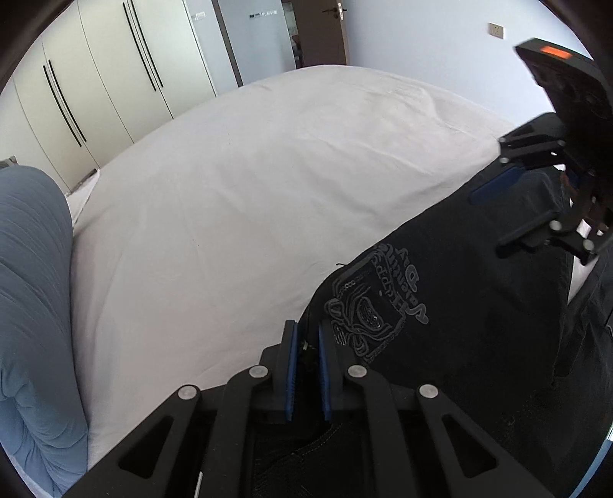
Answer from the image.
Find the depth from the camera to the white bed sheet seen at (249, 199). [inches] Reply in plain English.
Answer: The distance between the lens and the white bed sheet seen at (249, 199) is 14.3 inches.
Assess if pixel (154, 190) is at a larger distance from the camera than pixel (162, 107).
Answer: No.
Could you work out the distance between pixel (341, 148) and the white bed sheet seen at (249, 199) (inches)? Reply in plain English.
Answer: Between pixel (341, 148) and the white bed sheet seen at (249, 199), the distance is 7.7 inches.
